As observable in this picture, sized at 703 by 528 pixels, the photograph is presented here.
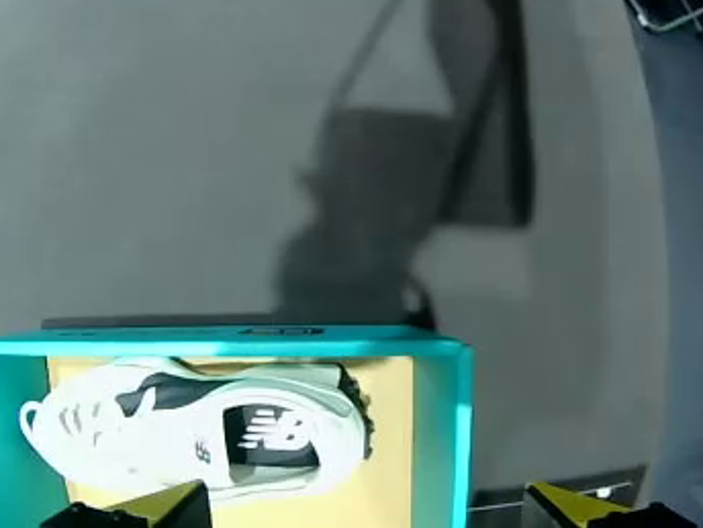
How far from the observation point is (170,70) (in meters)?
0.379

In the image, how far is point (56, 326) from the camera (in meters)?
0.355

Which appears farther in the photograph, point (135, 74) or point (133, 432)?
point (135, 74)

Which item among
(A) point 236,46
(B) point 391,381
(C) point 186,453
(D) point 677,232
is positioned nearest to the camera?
(C) point 186,453

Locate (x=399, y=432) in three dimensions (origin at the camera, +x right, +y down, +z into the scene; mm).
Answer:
(40, 144, 351)

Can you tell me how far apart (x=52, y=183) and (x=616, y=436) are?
2.110ft

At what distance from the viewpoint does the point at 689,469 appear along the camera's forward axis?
1.084 metres

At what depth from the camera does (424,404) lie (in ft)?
1.015

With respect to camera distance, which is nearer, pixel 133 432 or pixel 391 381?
pixel 133 432

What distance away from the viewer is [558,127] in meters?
0.384

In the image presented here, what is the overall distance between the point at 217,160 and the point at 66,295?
0.646 ft

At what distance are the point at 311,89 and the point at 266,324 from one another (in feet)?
0.711

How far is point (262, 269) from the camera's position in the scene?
0.365m

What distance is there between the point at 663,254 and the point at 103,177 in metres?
0.576

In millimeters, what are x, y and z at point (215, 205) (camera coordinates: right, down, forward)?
(-119, -54, 368)

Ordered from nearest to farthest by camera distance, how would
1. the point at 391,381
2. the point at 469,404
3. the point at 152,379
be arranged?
the point at 469,404 → the point at 152,379 → the point at 391,381

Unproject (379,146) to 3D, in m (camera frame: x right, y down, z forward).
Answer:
(0.023, -0.105, 0.376)

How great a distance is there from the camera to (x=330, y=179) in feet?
1.223

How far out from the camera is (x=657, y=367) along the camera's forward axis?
369 millimetres

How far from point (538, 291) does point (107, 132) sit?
1.460 feet

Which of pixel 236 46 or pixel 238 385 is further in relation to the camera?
pixel 236 46

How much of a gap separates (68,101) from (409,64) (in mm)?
359

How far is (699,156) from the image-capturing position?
118.7 centimetres
